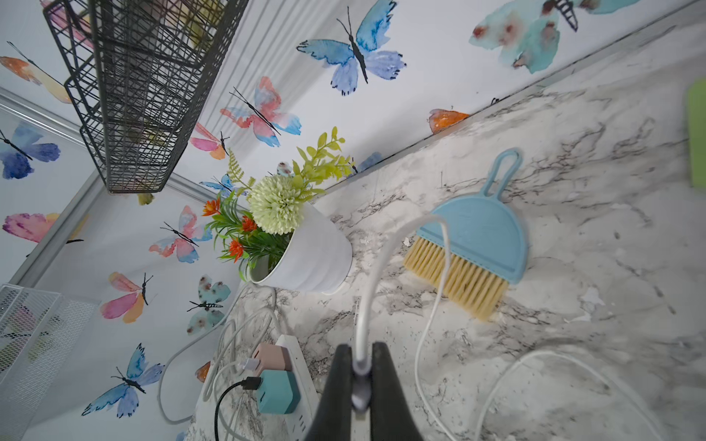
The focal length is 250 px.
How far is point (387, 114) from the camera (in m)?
0.389
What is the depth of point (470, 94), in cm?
33.5
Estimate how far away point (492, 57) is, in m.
0.290
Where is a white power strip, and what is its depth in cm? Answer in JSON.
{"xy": [300, 418], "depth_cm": 30.1}
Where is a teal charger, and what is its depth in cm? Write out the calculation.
Position in the image: (278, 391)
Edges: (257, 392), (299, 392)
Size in pixels = 299 - 257 = 42 px
Real size ≈ 5.1 cm
Distance from the camera = focal length × real size / size in pixels = 250 × 5.1 / 42 = 30.4 cm
